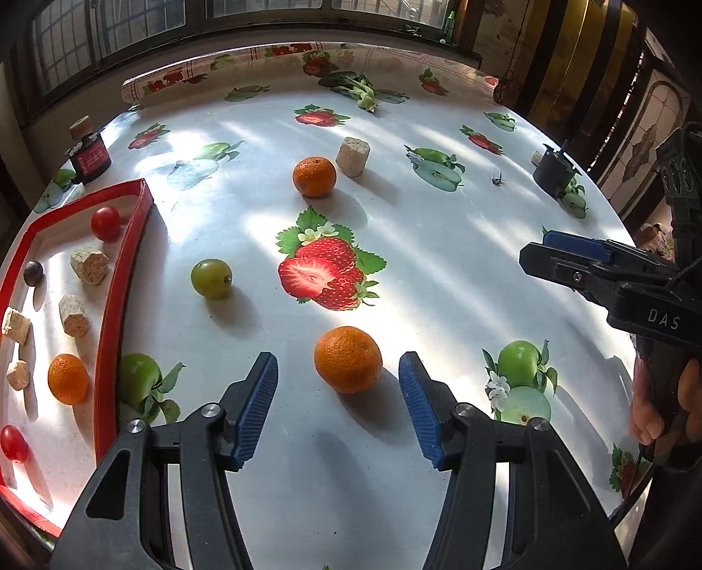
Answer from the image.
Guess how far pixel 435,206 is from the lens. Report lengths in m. About 0.236 meters from the camera.
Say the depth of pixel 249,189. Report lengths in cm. It's roughly 22.6 centimeters from the lens.
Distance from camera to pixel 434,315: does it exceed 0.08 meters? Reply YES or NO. YES
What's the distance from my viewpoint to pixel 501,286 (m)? That's 0.194 meters.
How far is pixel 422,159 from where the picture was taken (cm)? I'd say 28.1 centimeters.
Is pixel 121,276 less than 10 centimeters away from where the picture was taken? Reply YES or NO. NO
